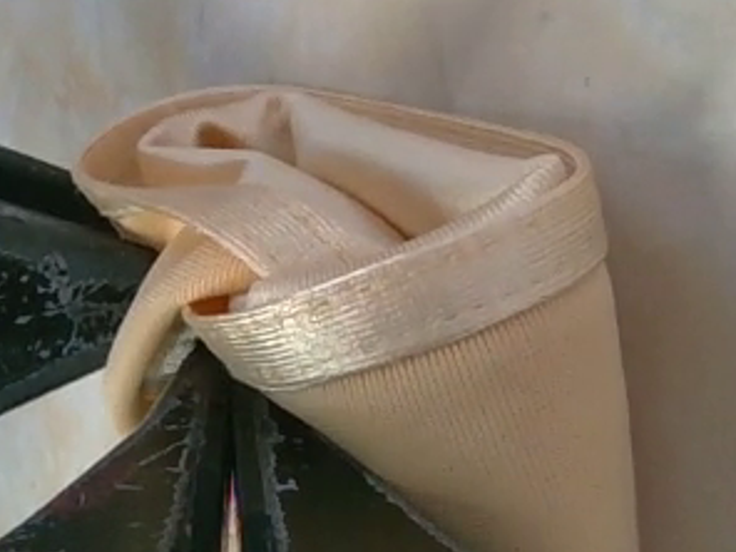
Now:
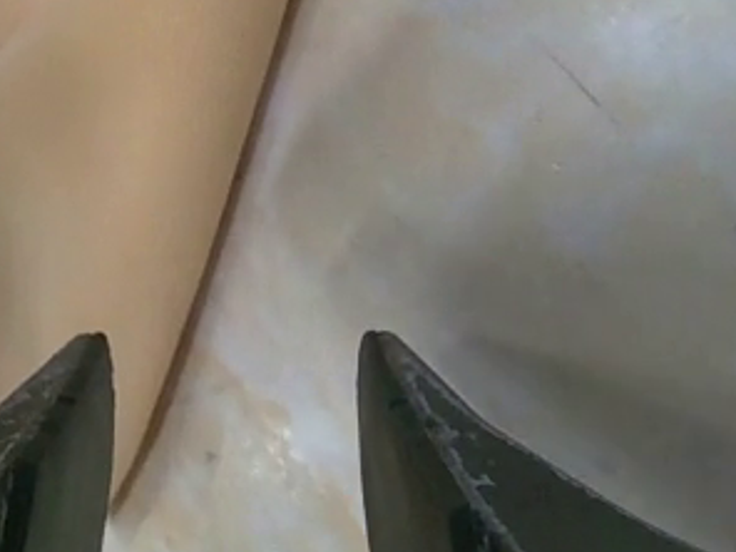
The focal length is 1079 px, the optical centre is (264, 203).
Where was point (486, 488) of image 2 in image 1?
on the gripper
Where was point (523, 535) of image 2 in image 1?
on the gripper
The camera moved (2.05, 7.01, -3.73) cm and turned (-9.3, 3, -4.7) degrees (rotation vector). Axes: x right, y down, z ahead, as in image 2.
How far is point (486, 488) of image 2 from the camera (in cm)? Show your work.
Same point in image 1: it moves with the camera, so can't triangulate
Depth ~ 9.1 cm
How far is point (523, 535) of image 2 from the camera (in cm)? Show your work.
Same point in image 1: it moves with the camera, so can't triangulate
Depth ~ 8.1 cm
